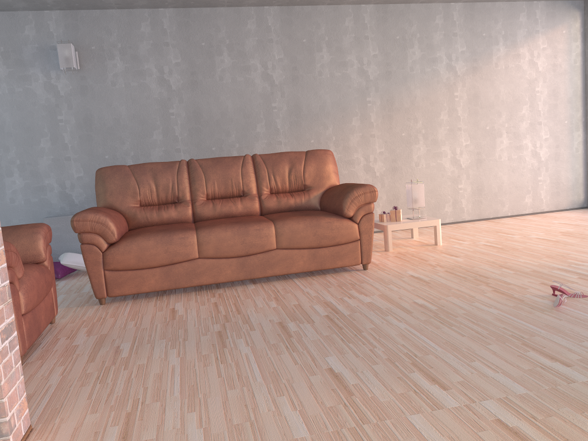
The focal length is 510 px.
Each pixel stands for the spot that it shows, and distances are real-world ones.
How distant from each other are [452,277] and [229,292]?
5.05 ft

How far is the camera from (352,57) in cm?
547

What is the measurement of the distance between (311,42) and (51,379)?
423cm

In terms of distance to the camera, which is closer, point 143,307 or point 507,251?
point 143,307

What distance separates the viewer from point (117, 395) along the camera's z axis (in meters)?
2.04

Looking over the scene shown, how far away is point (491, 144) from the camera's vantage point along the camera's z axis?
5.93 meters

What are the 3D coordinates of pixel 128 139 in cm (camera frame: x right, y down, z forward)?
(-164, -80, 506)

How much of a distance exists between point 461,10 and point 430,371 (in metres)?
4.90

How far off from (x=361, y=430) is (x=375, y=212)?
13.8 feet

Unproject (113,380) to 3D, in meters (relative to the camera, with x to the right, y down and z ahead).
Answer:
(-0.77, 0.69, 2.18)

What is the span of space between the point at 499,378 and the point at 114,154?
13.9ft

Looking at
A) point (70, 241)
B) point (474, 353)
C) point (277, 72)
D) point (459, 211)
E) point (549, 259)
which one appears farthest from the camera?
point (459, 211)

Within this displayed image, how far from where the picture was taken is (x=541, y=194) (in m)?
6.13

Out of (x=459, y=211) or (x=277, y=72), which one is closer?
(x=277, y=72)

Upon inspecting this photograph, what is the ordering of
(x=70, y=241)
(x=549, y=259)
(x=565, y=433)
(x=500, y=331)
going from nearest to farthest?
1. (x=565, y=433)
2. (x=500, y=331)
3. (x=549, y=259)
4. (x=70, y=241)

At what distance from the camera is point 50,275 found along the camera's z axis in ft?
9.85

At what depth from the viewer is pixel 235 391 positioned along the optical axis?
1.98 metres

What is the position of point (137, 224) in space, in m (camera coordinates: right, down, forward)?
(-1.25, 0.03, 4.05)

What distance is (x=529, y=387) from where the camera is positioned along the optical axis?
1813 mm

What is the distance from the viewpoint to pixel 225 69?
5.20 m

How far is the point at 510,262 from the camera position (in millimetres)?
3747

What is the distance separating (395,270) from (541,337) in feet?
5.15
